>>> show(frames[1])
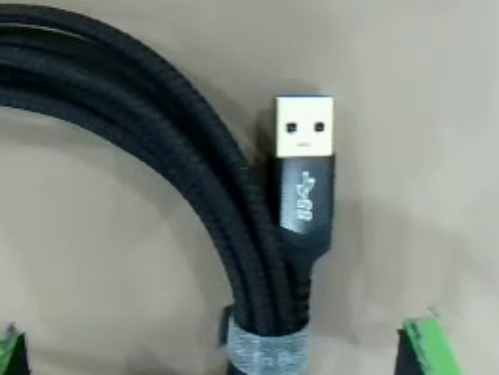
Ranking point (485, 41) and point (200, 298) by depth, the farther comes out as point (200, 298).
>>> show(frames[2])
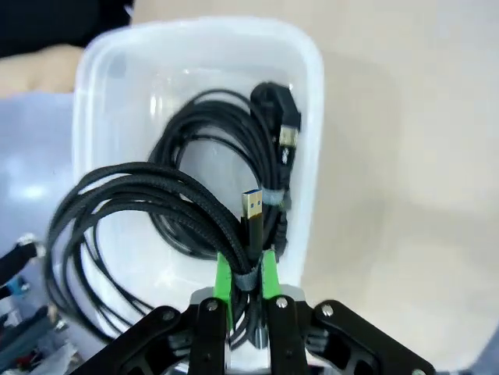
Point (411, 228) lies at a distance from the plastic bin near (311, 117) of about 0.20 metres.
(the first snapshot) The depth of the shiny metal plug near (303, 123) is 0.14 metres.
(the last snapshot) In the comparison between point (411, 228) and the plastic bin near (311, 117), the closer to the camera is the plastic bin near (311, 117).
